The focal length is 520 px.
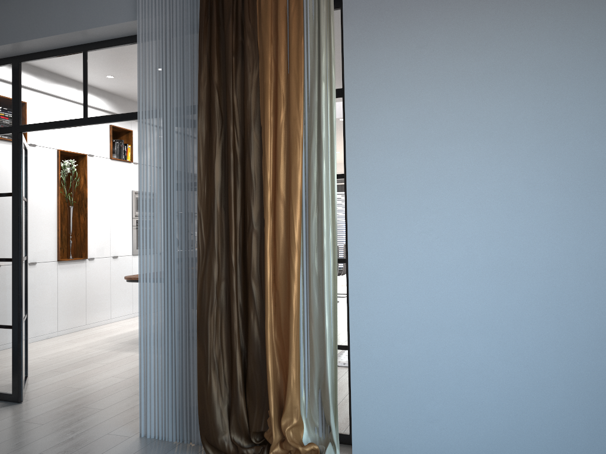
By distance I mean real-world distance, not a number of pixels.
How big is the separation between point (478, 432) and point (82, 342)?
5.03 metres

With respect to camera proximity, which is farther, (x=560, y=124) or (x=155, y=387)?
(x=155, y=387)

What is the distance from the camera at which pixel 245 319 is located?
10.0 feet

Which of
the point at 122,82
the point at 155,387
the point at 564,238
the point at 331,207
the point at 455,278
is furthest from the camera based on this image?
the point at 122,82

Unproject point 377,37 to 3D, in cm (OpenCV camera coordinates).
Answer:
(41, -98, 291)

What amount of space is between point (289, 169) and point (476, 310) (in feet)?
4.10

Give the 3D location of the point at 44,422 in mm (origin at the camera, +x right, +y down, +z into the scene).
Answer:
(-1775, 1439, 3597)

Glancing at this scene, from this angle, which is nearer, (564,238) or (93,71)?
(564,238)

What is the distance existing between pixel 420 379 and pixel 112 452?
72.7 inches

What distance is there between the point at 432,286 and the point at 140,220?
186 centimetres

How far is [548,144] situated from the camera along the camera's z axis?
2603 millimetres

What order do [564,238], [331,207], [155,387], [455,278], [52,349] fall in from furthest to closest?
1. [52,349]
2. [155,387]
3. [331,207]
4. [455,278]
5. [564,238]

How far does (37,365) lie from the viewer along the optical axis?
521 cm

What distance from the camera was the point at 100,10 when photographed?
141 inches

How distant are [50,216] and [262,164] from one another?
4.64 metres

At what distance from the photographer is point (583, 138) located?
2550mm

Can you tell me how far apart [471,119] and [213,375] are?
1.99m

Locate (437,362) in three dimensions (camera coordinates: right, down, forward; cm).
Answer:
(71, 79, 276)

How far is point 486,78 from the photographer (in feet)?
8.90

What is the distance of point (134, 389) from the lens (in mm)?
4321

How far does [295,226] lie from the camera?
9.54 feet

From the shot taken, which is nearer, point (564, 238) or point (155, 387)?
point (564, 238)

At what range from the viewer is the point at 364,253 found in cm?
291
